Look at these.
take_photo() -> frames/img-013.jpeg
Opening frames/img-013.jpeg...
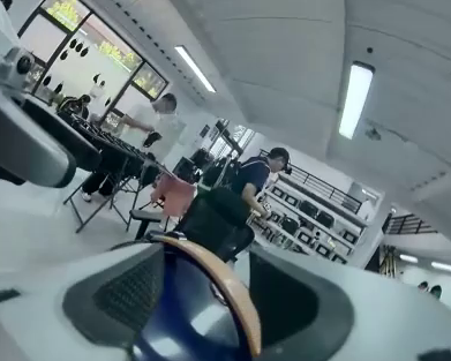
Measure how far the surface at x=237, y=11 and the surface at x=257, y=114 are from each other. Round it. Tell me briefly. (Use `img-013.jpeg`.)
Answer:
2.3 m or so.
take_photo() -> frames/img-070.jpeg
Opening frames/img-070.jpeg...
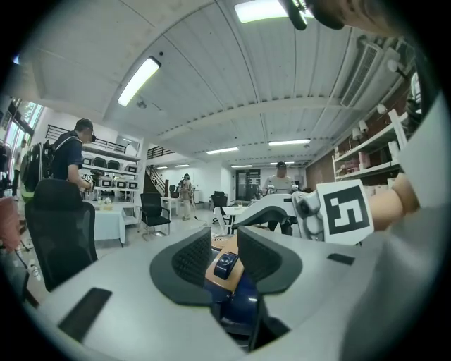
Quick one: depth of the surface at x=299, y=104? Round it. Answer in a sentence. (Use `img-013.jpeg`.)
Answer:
The surface at x=299, y=104 sits about 2.5 m away.
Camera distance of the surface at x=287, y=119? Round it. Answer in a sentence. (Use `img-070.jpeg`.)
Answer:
The surface at x=287, y=119 sits about 2.2 m away.
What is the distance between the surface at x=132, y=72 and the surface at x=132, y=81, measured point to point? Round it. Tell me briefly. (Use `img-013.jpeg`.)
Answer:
approx 0.2 m
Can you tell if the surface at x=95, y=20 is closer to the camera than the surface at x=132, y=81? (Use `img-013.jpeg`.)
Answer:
yes
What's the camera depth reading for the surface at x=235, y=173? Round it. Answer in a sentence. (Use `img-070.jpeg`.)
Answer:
The depth is 5.0 m.
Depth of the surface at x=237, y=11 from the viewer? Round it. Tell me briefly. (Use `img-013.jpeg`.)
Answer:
Looks like 1.4 m.
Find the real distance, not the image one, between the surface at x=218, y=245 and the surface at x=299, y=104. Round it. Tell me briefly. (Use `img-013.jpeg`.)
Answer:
2.4 m or so.
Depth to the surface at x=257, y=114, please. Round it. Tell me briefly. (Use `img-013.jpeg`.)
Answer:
Somewhere near 3.7 m.
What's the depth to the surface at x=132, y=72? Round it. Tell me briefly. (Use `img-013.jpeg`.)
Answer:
Approximately 3.2 m.
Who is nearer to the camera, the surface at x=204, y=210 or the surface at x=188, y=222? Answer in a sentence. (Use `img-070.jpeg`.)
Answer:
That's the surface at x=188, y=222.
